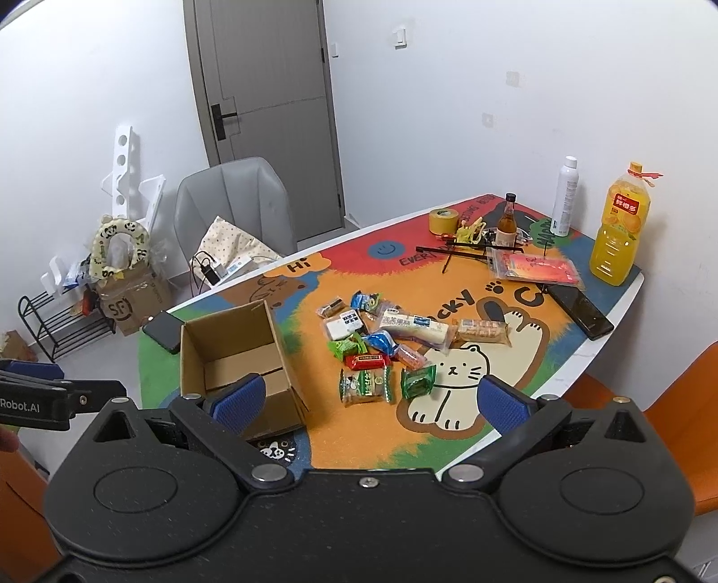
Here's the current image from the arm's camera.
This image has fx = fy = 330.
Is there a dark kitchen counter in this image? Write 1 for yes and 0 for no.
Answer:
0
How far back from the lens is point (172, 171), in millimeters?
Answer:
1749
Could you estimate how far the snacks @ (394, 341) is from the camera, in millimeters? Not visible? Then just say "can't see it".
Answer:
593
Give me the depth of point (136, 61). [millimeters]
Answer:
1230
